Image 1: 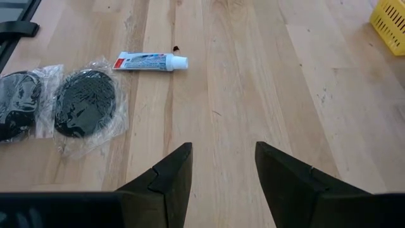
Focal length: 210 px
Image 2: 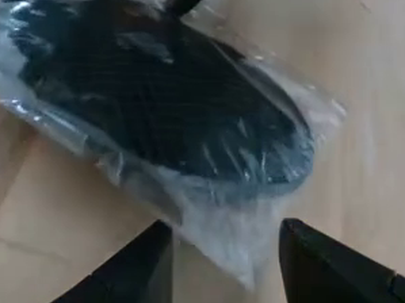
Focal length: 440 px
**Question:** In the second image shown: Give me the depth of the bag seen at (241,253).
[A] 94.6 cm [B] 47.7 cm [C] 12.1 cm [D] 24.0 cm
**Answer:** [C]

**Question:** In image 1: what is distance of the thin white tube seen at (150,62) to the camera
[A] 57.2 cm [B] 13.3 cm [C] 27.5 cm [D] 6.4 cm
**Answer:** [C]

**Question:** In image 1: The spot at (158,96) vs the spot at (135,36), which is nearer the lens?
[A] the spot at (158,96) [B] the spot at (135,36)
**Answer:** [A]

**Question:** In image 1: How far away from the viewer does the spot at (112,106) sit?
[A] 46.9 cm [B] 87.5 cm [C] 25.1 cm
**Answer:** [C]

